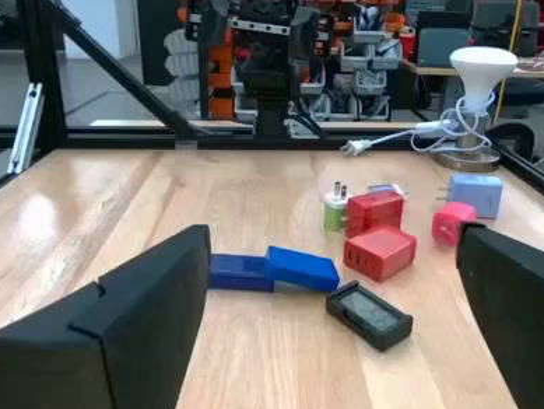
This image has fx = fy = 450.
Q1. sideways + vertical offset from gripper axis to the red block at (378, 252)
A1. The gripper should go 7.0 centimetres right and 16.0 centimetres down.

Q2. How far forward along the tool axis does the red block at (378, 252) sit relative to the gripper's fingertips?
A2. Around 25.8 centimetres to go.

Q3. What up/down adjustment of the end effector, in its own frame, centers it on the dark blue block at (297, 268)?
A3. It's 15.9 centimetres down in the gripper's frame.

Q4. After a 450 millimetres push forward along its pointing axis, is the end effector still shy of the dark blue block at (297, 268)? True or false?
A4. false

